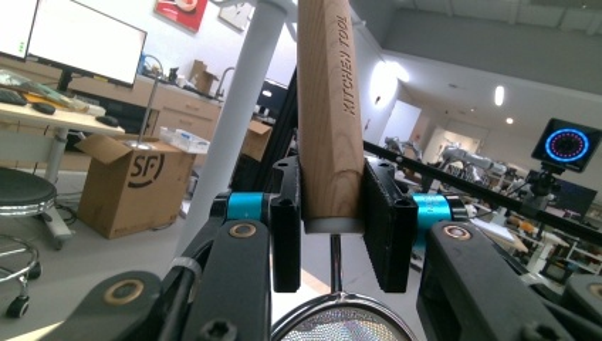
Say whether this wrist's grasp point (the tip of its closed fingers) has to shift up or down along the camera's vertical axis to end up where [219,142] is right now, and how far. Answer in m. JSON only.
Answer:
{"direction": "up", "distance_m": 0.025}

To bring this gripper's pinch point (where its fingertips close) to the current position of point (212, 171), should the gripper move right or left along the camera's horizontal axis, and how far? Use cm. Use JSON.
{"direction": "left", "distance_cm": 6.5}

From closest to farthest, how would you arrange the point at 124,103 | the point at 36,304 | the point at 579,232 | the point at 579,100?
1. the point at 579,232
2. the point at 36,304
3. the point at 124,103
4. the point at 579,100

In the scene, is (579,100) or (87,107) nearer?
(87,107)

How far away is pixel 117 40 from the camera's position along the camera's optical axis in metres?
1.568

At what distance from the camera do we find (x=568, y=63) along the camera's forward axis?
4492 millimetres

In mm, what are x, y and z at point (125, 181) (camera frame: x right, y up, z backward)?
(-918, -55, -1604)

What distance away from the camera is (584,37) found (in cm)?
438.8

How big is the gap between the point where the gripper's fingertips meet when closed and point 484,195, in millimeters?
1114

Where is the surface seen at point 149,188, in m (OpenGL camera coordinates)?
(-0.877, -0.102, -1.778)

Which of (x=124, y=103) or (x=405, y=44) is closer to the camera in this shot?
(x=124, y=103)

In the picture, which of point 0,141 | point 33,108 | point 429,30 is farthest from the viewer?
point 429,30

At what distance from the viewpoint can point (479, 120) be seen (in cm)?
510.1

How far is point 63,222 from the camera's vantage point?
152.5 centimetres

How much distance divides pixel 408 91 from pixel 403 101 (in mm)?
215

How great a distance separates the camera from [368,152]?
125.3 cm

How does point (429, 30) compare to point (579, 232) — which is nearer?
point (579, 232)

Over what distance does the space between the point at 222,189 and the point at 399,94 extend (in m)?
5.951

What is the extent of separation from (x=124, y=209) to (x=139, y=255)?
0.261 meters

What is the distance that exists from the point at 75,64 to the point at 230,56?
2088mm

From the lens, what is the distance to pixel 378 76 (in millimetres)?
5525

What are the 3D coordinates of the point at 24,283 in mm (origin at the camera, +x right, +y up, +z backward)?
(-984, -402, -1091)

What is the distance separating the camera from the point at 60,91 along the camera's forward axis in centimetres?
149.8

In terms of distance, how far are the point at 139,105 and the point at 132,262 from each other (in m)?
1.399

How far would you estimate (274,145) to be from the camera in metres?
1.477

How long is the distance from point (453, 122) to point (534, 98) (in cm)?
117.7

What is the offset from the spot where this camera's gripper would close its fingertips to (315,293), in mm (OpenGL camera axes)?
(25, -278, -603)
